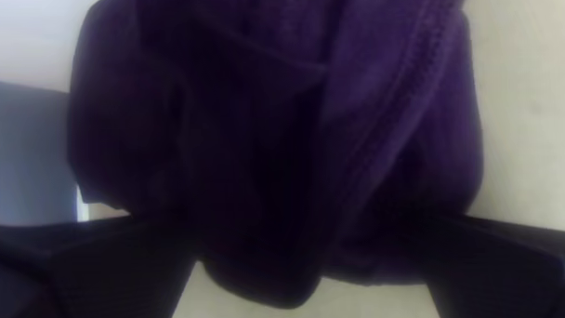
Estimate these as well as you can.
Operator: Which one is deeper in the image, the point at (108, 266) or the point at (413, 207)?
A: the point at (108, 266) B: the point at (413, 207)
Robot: B
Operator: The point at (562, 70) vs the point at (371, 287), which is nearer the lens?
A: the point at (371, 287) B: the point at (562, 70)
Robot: B
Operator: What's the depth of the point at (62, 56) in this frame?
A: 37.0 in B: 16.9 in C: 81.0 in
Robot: A
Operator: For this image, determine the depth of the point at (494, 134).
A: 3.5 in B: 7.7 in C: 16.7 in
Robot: A
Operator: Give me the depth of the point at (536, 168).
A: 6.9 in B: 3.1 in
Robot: B
